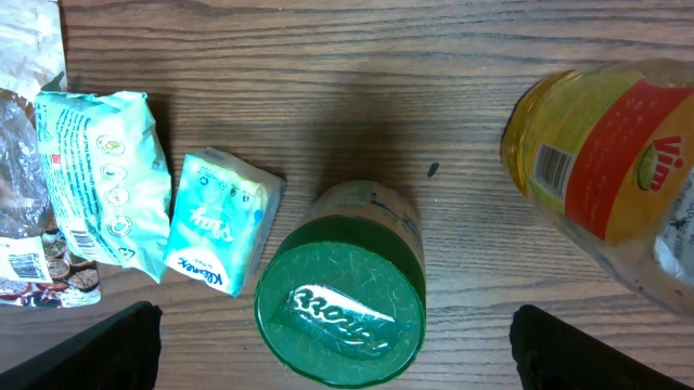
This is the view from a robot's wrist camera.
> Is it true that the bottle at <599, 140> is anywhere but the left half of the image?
Yes
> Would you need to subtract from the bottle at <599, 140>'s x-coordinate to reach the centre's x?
Yes
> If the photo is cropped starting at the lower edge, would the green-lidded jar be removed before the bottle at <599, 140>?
Yes
